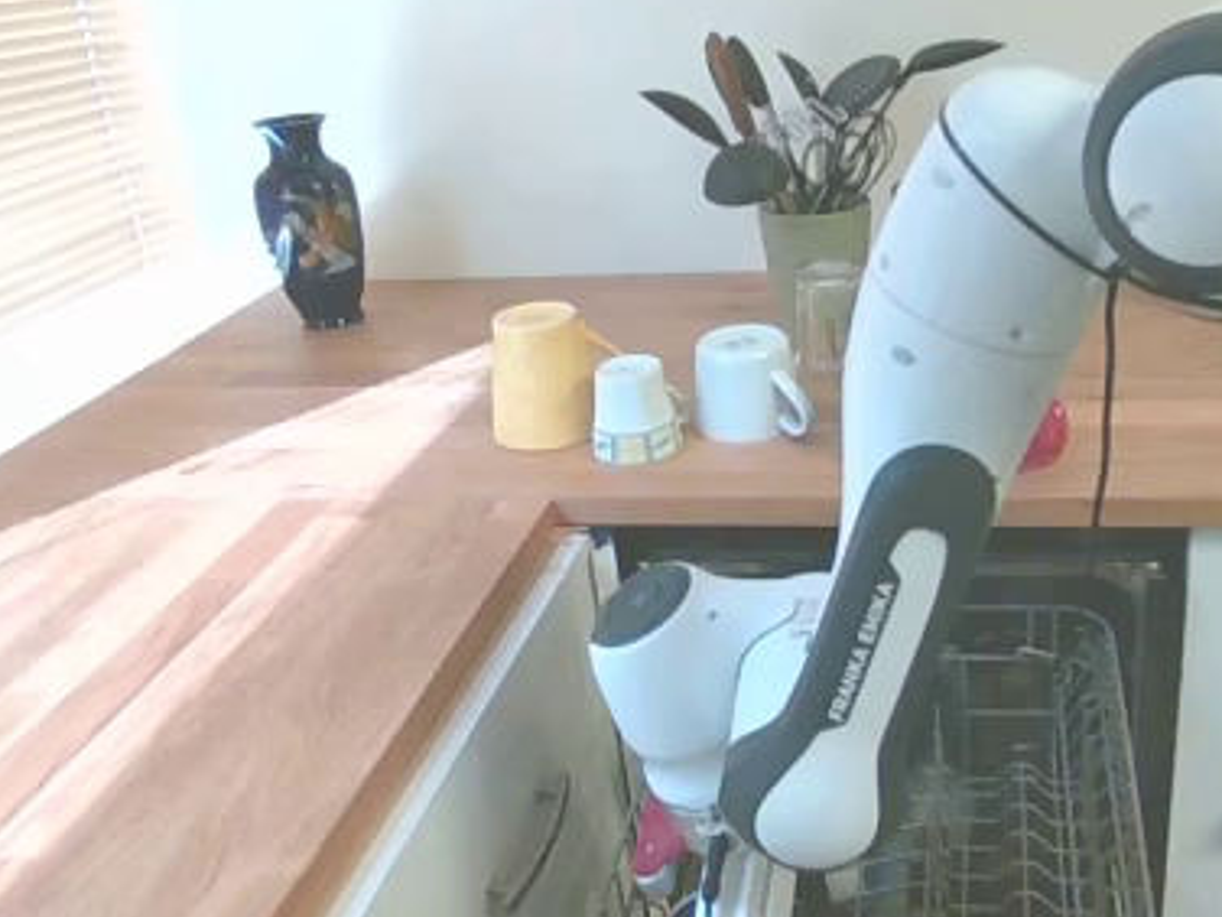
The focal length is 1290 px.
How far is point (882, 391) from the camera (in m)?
0.608
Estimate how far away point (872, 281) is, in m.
0.614
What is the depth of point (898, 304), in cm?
60.2
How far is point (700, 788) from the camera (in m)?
0.771
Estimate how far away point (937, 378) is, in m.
0.596
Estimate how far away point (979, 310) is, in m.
0.581
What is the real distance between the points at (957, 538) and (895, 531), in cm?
2.9
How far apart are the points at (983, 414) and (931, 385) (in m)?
0.028
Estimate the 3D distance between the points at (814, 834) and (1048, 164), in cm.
35.1
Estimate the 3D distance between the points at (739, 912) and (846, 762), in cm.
17.7
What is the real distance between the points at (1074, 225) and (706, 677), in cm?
33.7
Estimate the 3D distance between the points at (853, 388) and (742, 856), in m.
0.336
